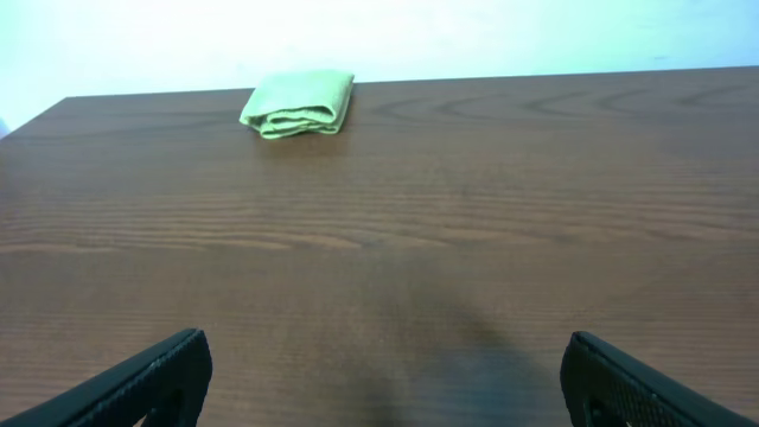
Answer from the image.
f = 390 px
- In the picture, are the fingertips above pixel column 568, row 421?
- Yep.
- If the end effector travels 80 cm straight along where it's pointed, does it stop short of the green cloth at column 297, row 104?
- Nope.
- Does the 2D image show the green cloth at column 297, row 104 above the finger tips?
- Yep.
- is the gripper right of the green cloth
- Yep.
